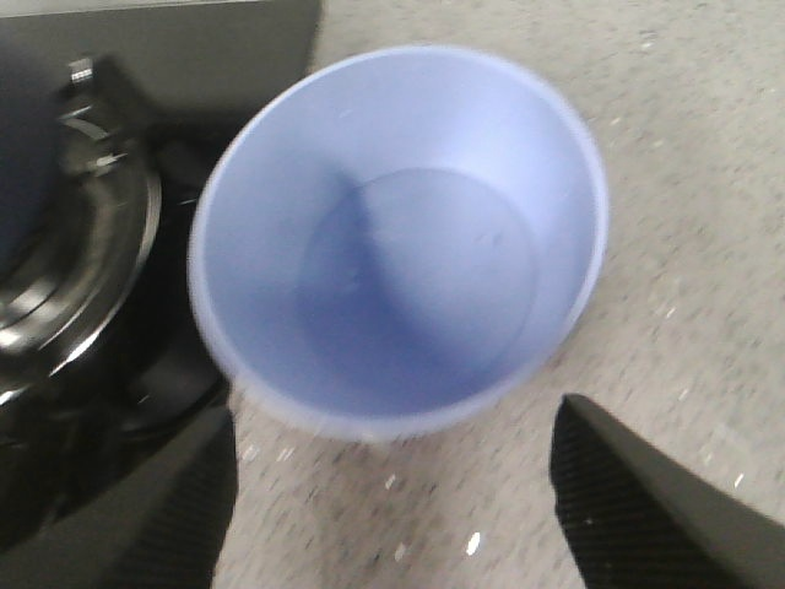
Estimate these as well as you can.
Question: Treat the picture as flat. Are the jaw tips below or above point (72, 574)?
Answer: above

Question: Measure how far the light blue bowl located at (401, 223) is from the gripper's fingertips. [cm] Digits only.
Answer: 16.6

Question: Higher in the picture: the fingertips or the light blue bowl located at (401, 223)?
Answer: the light blue bowl located at (401, 223)

